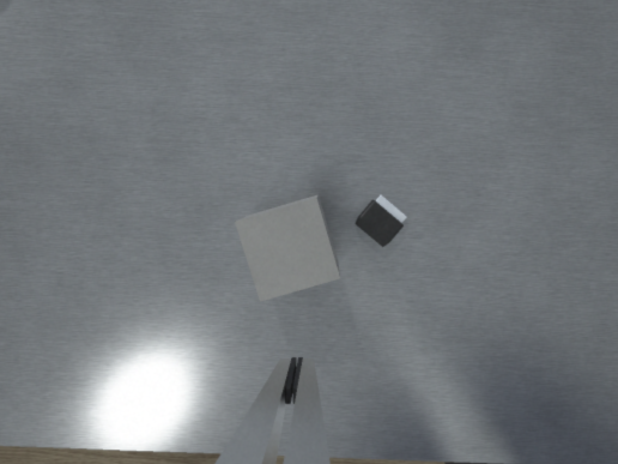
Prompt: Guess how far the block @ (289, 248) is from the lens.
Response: 295mm

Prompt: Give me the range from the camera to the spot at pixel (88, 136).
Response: 352mm

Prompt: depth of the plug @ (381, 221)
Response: 340mm

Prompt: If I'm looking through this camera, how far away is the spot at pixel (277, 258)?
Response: 297mm

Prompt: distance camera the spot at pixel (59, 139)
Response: 354mm

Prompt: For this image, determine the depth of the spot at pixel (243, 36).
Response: 337mm

